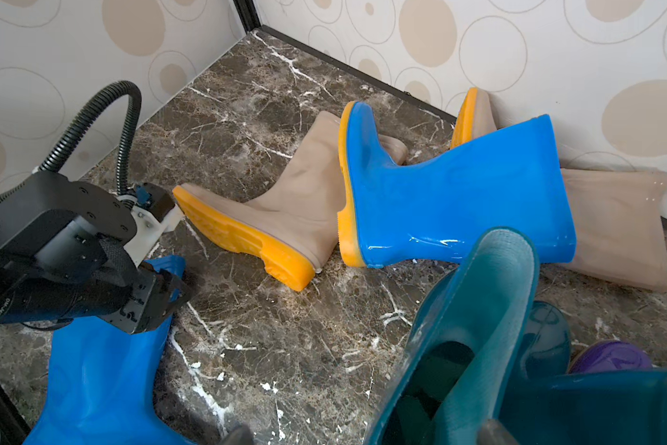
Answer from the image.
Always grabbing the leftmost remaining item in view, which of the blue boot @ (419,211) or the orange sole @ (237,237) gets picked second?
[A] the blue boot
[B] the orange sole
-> [A]
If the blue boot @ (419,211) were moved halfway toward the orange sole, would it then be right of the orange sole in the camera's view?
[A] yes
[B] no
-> [A]
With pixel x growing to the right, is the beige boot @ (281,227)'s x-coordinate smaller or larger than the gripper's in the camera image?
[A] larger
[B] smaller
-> [B]
